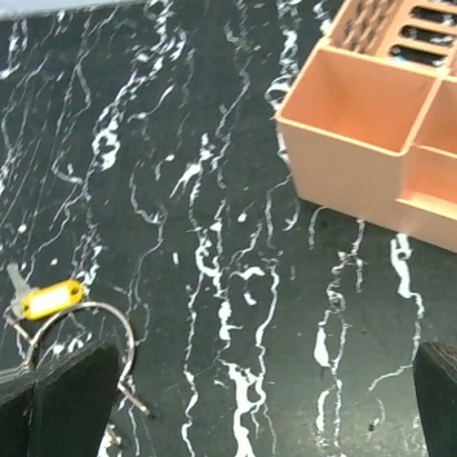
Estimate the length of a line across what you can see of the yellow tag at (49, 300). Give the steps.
Physical size ≈ 4.8 cm
Endpoints: (23, 310), (83, 289)
Size in pixels = √((83 - 23)² + (310 - 289)²) = 64 px
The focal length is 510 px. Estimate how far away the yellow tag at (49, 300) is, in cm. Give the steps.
Distance = focal length · physical size / size in pixels = 510 · 4.8 / 64 = 38.2 cm
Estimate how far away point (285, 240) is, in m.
0.38
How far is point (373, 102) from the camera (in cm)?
34.1
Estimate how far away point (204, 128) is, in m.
0.43
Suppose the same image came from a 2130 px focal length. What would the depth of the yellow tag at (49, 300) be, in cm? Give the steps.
Distance = focal length · physical size / size in pixels = 2130 · 4.8 / 64 = 159.8 cm
